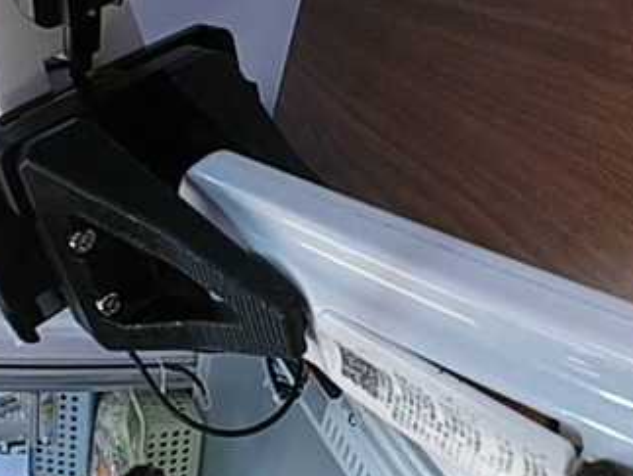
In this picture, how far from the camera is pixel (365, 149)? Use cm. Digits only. 50.3
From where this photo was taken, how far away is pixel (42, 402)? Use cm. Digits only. 80.9
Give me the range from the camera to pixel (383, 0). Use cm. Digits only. 47.9
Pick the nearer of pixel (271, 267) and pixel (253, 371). pixel (271, 267)
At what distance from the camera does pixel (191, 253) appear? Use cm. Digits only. 13.9
